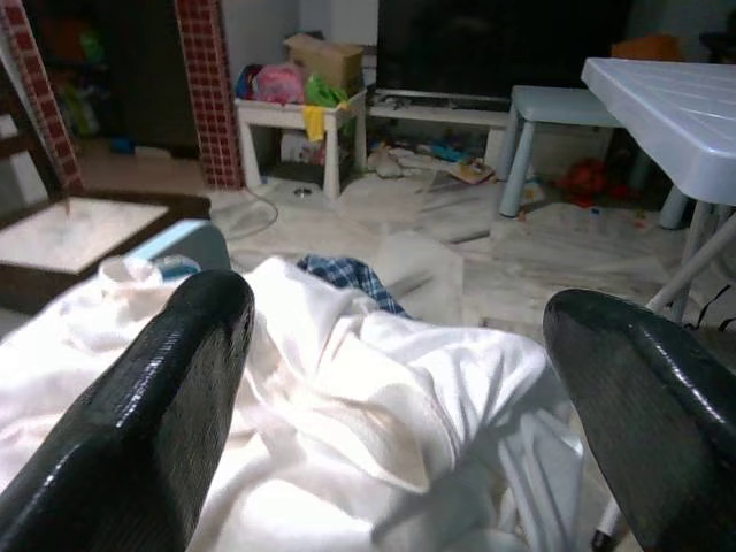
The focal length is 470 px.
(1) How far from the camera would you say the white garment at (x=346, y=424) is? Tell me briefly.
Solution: Looks like 19.9 centimetres.
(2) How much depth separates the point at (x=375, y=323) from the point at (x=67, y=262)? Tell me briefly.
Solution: by 55.0 centimetres
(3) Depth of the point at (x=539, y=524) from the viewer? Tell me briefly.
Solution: Depth: 24.7 centimetres.
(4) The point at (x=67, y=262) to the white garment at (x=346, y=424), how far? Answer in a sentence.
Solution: I'd say 82.7 centimetres.
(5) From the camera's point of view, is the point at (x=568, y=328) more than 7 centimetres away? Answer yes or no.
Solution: Yes.
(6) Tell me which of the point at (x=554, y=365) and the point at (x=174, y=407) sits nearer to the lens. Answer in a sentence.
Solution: The point at (x=174, y=407) is closest.
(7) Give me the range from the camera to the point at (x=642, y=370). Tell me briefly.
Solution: Maybe 6.9 centimetres.
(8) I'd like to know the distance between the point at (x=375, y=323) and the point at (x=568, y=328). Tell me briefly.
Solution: Estimated: 19.0 centimetres.
